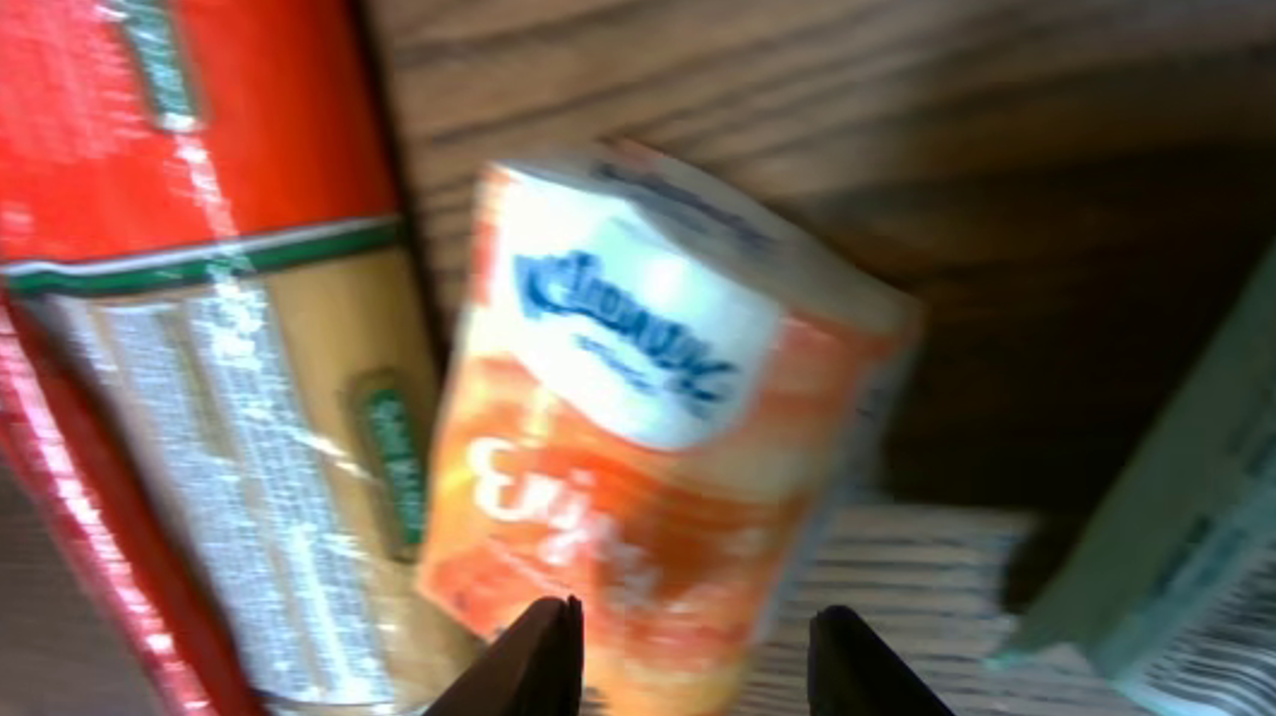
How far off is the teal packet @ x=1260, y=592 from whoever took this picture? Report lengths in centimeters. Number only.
7.3
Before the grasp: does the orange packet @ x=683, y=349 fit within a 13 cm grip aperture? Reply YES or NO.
YES
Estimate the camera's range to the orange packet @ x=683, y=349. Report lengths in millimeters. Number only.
88
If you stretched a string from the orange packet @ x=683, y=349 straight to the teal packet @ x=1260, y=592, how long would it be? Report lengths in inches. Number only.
2.4
